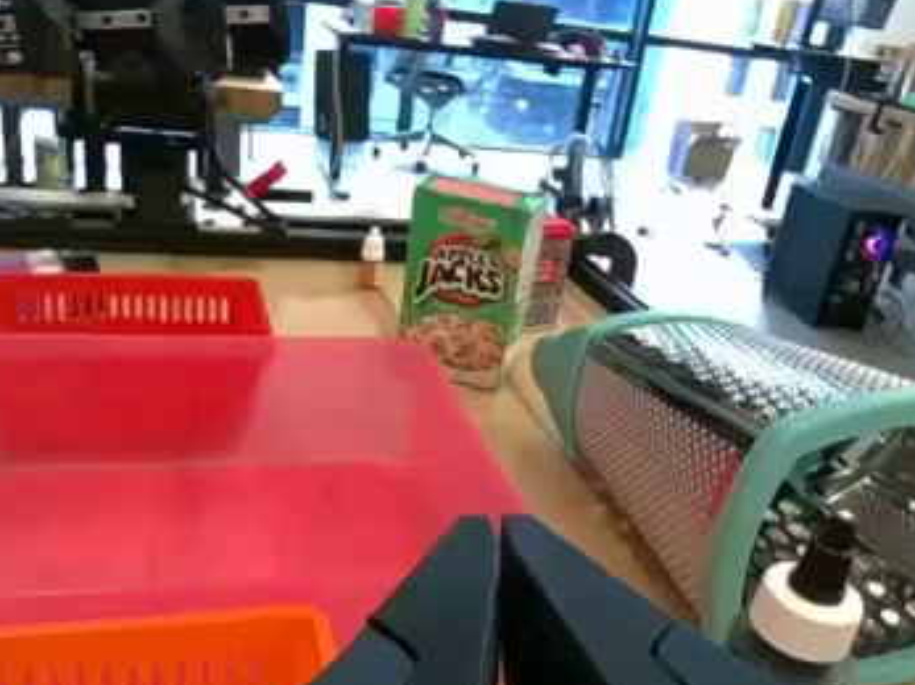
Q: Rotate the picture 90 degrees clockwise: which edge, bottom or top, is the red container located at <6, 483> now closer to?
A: top
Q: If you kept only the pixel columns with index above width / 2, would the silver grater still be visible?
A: yes
